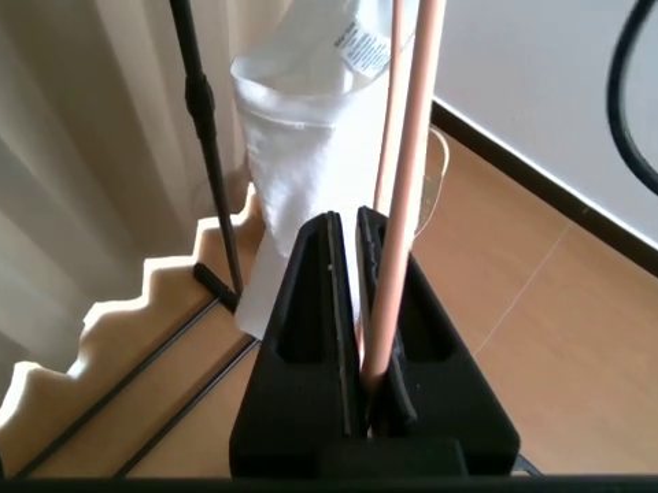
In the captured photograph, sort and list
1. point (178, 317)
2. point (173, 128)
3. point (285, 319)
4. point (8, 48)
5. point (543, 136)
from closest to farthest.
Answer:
point (285, 319) → point (8, 48) → point (173, 128) → point (178, 317) → point (543, 136)

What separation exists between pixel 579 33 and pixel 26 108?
4.132 feet

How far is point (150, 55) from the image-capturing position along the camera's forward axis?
0.82 m

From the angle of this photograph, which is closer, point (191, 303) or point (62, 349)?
point (62, 349)

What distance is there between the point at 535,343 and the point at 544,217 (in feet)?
1.51

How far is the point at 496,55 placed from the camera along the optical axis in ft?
4.48

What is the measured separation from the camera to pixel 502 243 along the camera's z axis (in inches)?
57.60

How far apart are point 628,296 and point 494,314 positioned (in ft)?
1.48

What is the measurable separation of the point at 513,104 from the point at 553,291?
23.30 inches

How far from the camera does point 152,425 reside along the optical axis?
1.09 m

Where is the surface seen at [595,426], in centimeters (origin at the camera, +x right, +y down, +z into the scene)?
(69.9, 47.4, 120.3)

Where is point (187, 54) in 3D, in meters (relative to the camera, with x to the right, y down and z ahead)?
(-0.153, -0.208, 0.477)

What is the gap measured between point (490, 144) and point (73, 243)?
1.32 m

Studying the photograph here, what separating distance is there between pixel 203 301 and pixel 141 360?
0.726ft

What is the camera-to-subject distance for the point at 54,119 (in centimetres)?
73.6

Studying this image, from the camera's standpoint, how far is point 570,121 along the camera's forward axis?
1.34m

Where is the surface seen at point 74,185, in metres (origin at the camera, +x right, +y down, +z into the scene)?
(-0.472, -0.114, 0.814)

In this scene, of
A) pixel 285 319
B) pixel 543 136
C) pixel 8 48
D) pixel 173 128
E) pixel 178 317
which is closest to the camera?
pixel 285 319

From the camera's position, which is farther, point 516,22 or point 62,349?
point 516,22

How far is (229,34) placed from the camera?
0.85 m

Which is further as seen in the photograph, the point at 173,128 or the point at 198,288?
the point at 198,288

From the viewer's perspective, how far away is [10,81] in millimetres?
617

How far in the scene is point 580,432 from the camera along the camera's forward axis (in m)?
1.19
